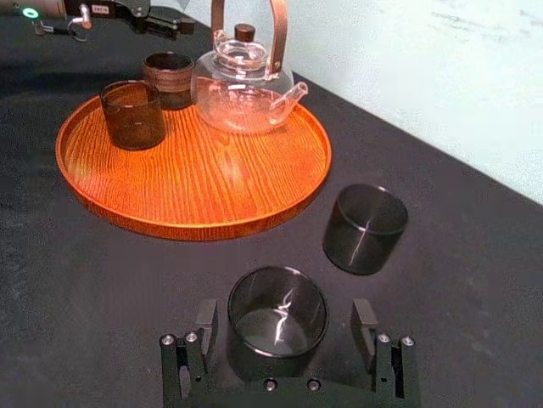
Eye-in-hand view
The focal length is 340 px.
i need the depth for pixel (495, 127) 0.44 m
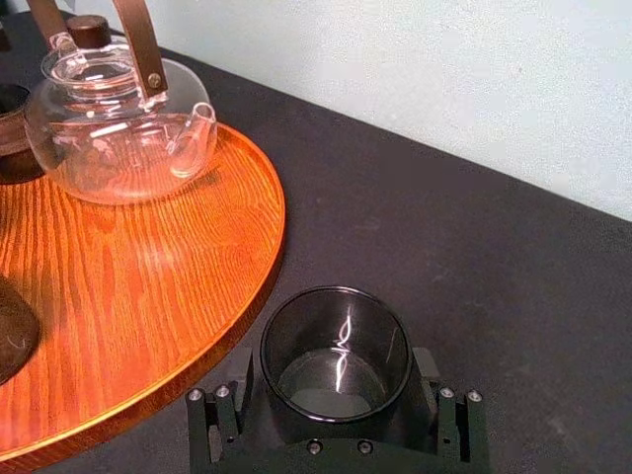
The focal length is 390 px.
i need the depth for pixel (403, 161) 0.37 m
